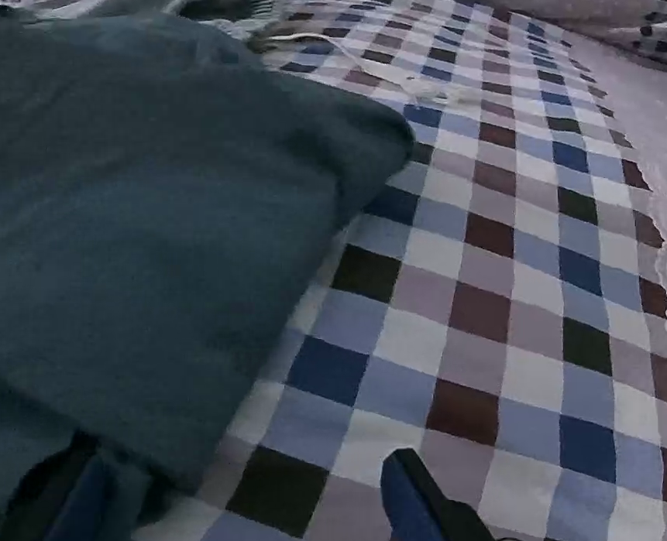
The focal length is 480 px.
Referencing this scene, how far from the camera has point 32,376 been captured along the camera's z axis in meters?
0.117

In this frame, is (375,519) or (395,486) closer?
(395,486)

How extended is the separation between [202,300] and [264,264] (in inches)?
1.03

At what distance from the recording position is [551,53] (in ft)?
1.505

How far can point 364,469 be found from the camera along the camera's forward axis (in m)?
0.137

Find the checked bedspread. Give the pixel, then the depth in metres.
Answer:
[449, 337], 0.178 metres

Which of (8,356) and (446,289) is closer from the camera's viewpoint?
(8,356)

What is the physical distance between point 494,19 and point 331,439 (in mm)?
586

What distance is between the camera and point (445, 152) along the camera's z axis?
0.869 ft

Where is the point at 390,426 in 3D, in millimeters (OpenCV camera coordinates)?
(20, 50, 149)

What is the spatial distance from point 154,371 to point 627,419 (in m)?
0.174

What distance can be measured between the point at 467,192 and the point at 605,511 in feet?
0.541

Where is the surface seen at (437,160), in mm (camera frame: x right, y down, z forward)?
(59, -62, 259)

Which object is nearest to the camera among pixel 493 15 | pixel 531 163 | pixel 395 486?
pixel 395 486

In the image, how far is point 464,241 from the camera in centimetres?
21.6

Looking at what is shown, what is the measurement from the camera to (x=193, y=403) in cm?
13.2

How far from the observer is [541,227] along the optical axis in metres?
0.228

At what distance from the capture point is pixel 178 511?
11.8 cm
